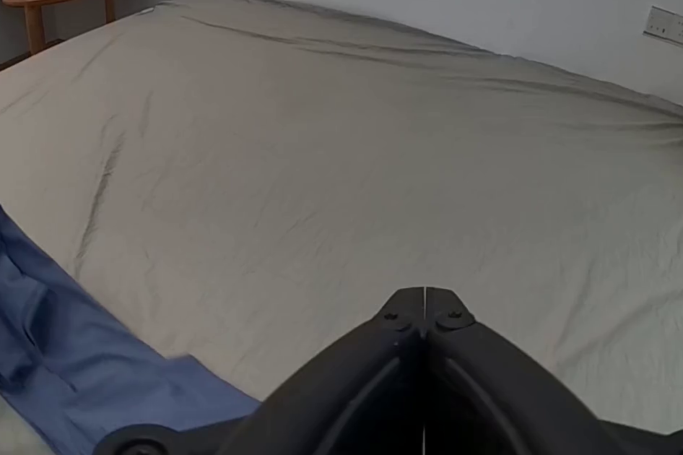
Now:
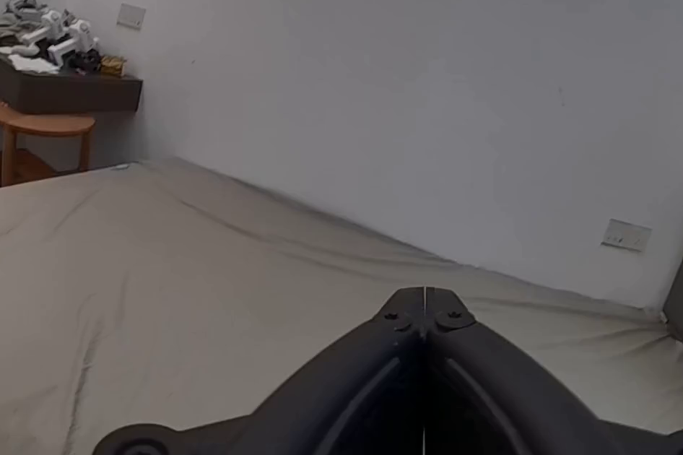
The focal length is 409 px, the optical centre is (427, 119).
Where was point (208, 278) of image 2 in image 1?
[233, 80]
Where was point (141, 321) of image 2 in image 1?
[163, 126]
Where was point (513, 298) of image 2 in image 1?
[552, 85]
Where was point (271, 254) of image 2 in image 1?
[298, 53]
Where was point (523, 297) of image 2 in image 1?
[562, 85]
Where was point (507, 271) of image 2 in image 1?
[546, 61]
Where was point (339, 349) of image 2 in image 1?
on the gripper
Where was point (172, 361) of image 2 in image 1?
[193, 154]
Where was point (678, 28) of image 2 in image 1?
out of view
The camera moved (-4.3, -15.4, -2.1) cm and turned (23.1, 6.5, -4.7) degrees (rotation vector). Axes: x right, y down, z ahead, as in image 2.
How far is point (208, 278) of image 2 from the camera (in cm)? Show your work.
In image 1: (233, 80)
Lens distortion: too large to triangulate
Depth ~ 79.7 cm
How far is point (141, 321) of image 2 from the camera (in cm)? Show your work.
In image 1: (163, 126)
Lens distortion: too large to triangulate
Depth ~ 56.6 cm
